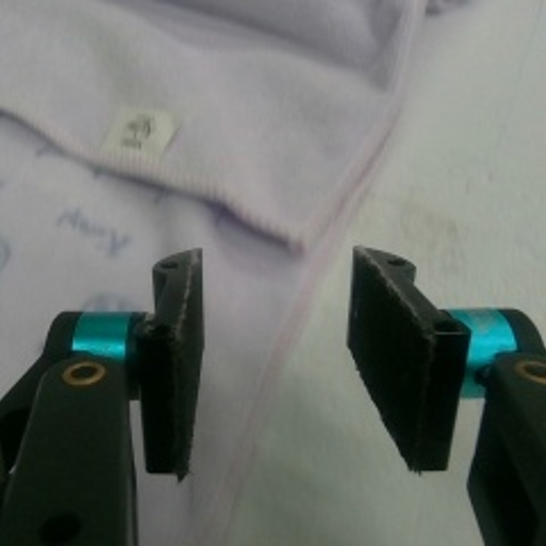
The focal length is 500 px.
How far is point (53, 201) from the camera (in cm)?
17.2
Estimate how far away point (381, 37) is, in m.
0.225
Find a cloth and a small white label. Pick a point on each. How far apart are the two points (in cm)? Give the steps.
Cloth: pixel (269, 76), depth ≈ 21.0 cm
Small white label: pixel (144, 128), depth ≈ 19.3 cm
Gap across the image ≈ 5.7 cm
Depth gap = 21.0 − 19.3 = 1.7 cm
Total distance = √(gap across the image² + depth gap²) = √(5.7² + 1.7²) = 5.9 cm
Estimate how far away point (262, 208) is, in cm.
16.7
